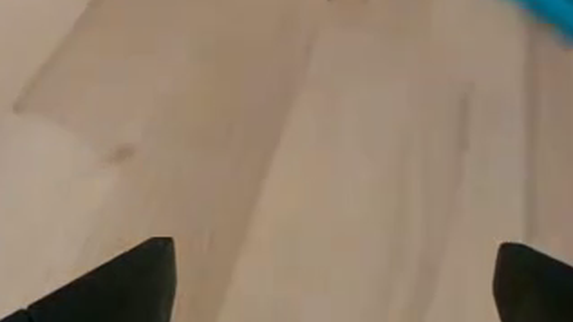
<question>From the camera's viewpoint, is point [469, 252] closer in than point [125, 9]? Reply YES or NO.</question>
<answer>YES</answer>
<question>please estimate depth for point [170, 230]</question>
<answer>It's 0.187 m away.</answer>
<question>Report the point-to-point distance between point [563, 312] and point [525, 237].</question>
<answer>I'd say 0.133 m.</answer>
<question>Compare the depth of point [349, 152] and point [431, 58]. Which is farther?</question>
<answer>The farther one is point [431, 58].</answer>
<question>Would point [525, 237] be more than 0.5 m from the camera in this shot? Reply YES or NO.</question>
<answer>NO</answer>
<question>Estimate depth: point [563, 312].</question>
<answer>I'd estimate 0.084 m.</answer>
